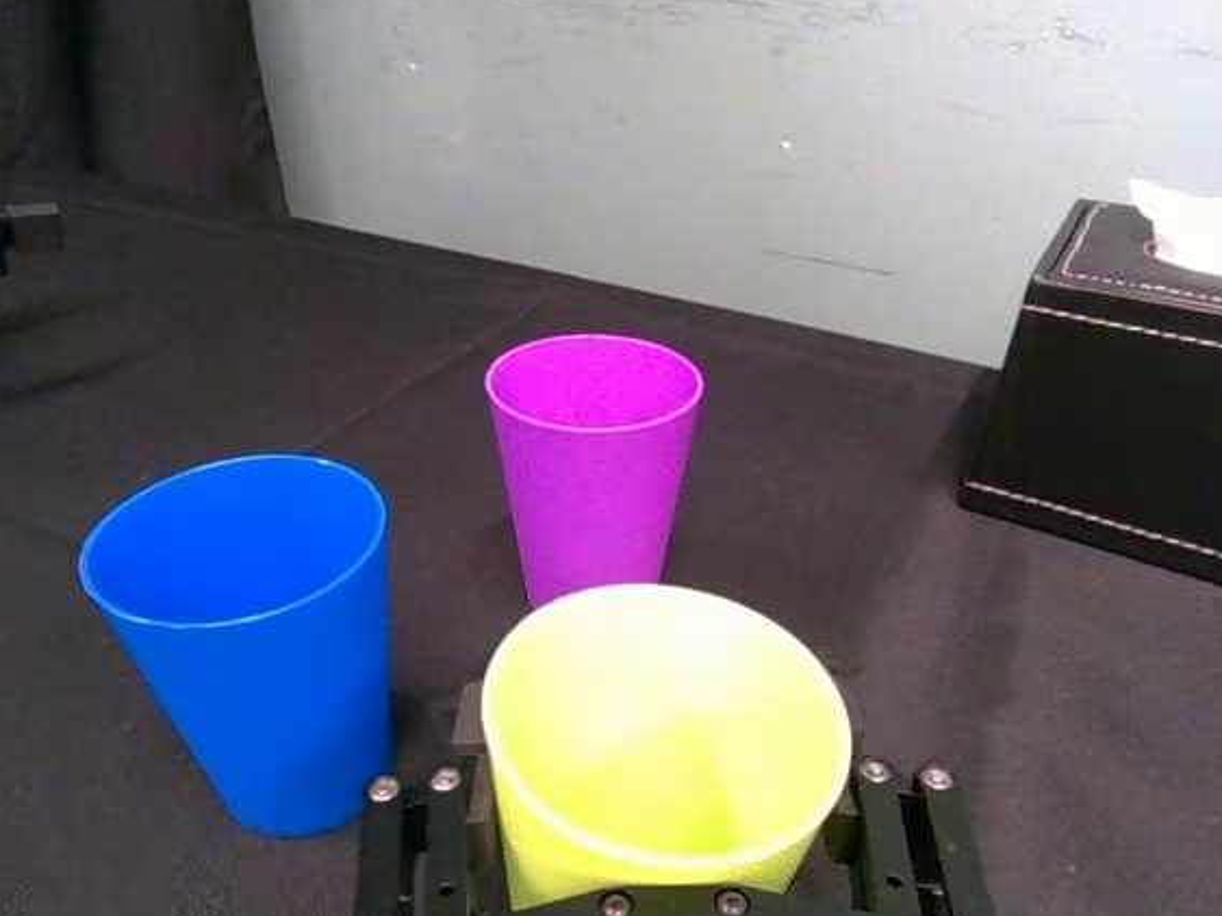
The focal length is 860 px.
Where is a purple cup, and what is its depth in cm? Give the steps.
Pixel: (591, 506)
Endpoints: (504, 479), (689, 442)
Apparent size = √((689 − 504)² + (479 − 442)²) = 189 px
Real size ≈ 5.6 cm
Depth = focal length × real size ÷ apparent size = 860 × 5.6 ÷ 189 = 25.5 cm
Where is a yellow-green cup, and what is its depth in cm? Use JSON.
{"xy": [667, 730], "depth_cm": 18.5}
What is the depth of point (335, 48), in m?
0.892
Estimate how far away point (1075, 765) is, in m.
0.239
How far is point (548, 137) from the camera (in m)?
0.813
